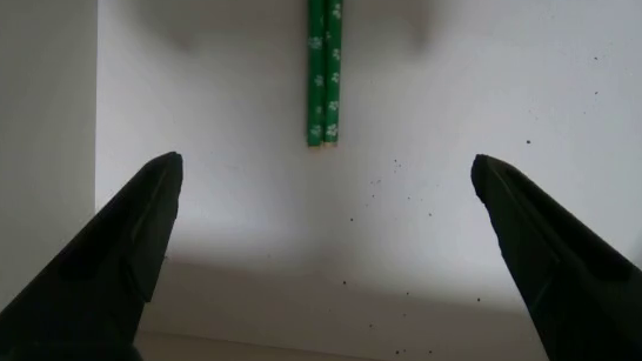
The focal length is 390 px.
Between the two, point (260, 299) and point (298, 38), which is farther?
point (260, 299)

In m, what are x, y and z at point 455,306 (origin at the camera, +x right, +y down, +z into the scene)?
(0.083, 0.078, 0.241)

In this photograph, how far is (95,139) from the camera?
17.5cm

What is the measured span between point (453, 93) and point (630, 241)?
0.15m

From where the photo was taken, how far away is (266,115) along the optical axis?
17.8 cm

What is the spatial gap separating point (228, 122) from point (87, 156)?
0.222 ft

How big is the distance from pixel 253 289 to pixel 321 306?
4.2cm

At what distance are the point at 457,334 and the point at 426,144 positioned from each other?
13.7 cm

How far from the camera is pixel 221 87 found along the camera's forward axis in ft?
0.56

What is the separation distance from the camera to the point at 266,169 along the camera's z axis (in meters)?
0.19

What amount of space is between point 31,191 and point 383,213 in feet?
0.52

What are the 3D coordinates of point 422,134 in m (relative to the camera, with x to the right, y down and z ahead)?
(0.049, -0.022, 0.189)

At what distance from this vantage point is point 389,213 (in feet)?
0.69

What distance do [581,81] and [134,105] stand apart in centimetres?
20.9

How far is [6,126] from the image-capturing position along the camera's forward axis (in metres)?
0.12

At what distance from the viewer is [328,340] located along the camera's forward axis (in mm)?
243

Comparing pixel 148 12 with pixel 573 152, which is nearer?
pixel 148 12

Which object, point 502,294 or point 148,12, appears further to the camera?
point 502,294

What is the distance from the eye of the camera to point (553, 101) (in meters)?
0.19

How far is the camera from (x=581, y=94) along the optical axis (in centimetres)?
18.7

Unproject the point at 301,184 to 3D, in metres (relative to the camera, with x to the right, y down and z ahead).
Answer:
(-0.010, 0.002, 0.196)
